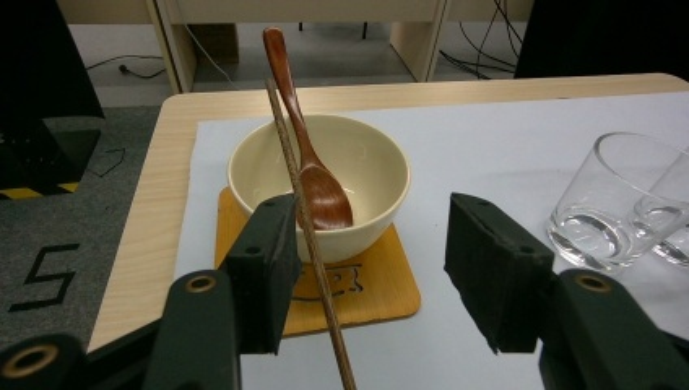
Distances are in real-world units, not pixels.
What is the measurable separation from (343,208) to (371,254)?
4.3 centimetres

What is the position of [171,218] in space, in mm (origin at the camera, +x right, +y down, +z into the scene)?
(-152, 20, 310)

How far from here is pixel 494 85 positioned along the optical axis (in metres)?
0.522

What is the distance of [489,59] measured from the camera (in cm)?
212.7

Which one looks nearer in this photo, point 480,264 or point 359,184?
point 480,264

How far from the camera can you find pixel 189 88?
1.657 m

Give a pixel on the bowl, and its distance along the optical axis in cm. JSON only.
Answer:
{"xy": [368, 176], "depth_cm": 28.5}

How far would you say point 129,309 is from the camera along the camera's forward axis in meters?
0.250

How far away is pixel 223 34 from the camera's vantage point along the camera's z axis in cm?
180.7

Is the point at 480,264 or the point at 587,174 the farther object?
the point at 587,174

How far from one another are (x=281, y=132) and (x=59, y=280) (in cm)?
103.7

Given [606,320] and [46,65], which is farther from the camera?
[46,65]

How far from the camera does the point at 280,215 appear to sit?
9.1 centimetres

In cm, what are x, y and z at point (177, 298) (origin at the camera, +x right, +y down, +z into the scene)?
(-3.0, 1.8, 6.3)

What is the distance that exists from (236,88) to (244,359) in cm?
169.7

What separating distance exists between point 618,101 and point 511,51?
203.9 cm

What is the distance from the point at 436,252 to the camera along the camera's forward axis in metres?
0.276

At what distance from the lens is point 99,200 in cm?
115.0
